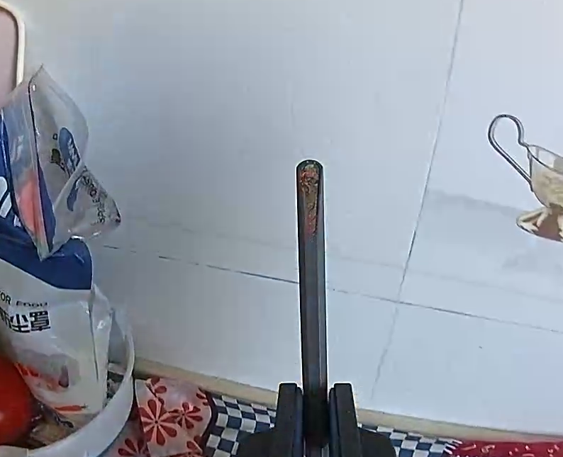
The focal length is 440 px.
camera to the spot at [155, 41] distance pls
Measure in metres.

Maybe 0.289 metres.

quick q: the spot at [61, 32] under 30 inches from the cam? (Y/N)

Y

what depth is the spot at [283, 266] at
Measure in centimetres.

Looks like 34.2 centimetres.

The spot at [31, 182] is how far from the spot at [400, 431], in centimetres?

My estimate is 36.3 centimetres.

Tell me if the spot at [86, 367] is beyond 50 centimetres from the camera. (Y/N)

N

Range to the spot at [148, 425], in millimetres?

I'd say 345 millimetres.

